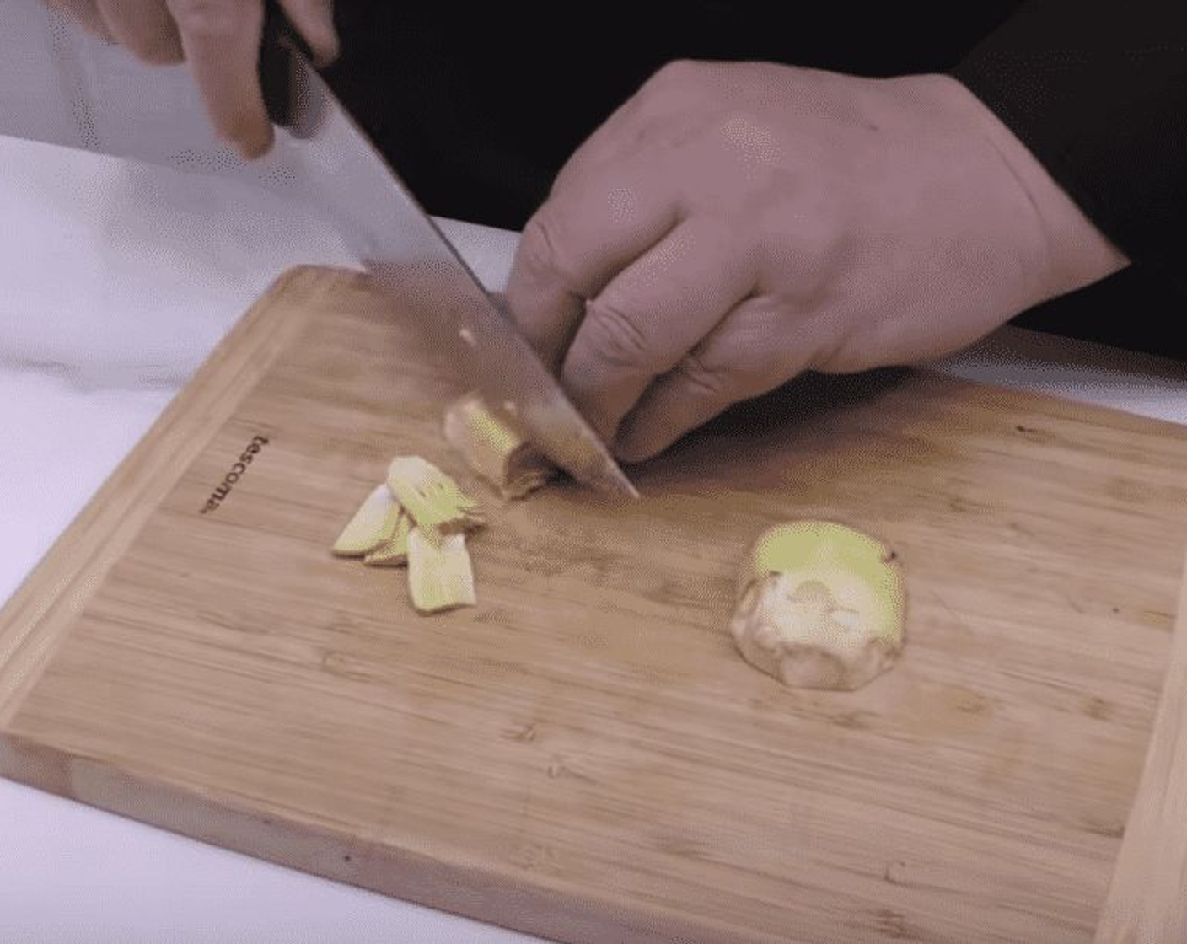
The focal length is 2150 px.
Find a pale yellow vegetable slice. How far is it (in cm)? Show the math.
Pixel: (819, 606)
Opposite edges: (738, 577), (904, 635)
Apparent span = sqrt((904 - 738)^2 + (635 - 577)^2) = 176 px
Physical span: about 4.1 cm
Distance from the camera = focal length * physical span / apparent span = 2150 * 4.1 / 176 = 50.1 cm
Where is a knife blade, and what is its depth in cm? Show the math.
Pixel: (427, 255)
Opposite edges: (260, 52), (634, 497)
Apparent span = sqrt((634 - 260)^2 + (497 - 52)^2) = 581 px
Physical span: about 14.8 cm
Distance from the camera = focal length * physical span / apparent span = 2150 * 14.8 / 581 = 54.8 cm
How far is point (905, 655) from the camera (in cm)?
50.5
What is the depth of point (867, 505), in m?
0.545
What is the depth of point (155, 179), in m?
0.700
